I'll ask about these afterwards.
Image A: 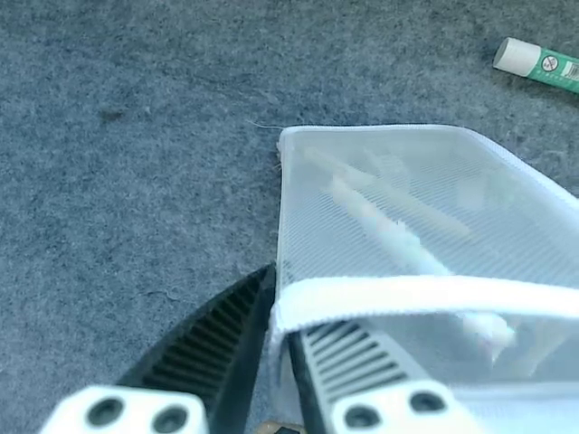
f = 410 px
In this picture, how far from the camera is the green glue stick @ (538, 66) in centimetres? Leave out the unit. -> 27
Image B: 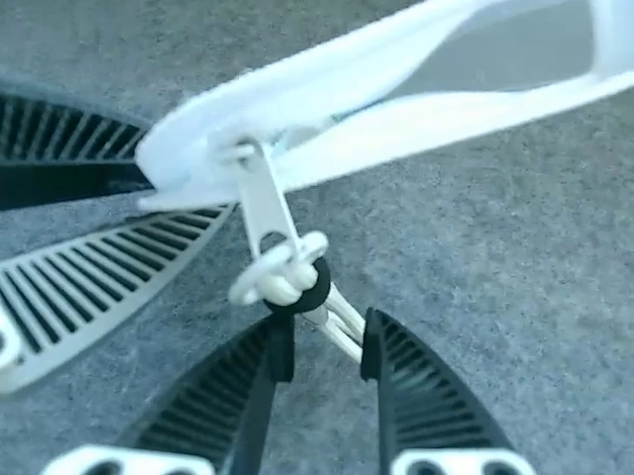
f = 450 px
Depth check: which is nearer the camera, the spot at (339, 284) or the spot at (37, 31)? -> spot at (339, 284)
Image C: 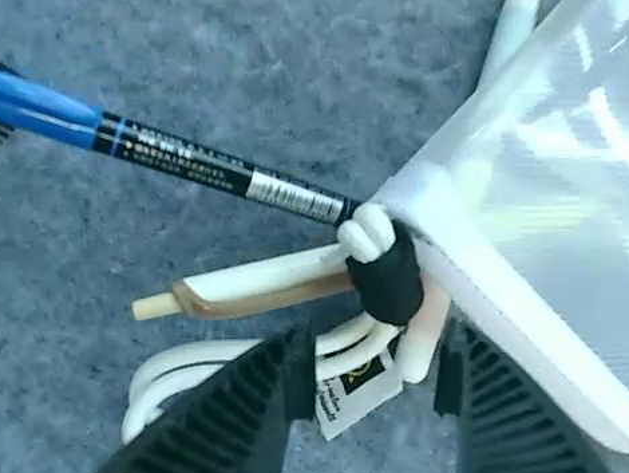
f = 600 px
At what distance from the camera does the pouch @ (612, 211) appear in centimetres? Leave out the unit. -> 19
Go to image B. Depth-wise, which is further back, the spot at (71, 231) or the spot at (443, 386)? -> spot at (71, 231)
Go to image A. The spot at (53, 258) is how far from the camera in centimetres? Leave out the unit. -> 30
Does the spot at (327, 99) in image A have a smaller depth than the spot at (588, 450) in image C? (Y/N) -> N.
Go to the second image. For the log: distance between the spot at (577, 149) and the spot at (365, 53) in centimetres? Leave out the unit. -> 24
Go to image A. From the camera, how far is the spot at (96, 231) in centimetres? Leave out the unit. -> 30
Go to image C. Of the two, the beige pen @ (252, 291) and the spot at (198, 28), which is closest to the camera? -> beige pen @ (252, 291)
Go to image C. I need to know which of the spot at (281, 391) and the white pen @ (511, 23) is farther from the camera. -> white pen @ (511, 23)
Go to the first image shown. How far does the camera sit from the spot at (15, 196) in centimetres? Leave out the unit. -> 31
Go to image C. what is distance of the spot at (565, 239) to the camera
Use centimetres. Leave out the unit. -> 19
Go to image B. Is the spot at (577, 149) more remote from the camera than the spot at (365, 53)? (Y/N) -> Y.
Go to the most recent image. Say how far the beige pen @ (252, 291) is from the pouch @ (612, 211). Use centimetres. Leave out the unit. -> 12
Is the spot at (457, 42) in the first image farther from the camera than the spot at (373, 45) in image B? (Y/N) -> Y.
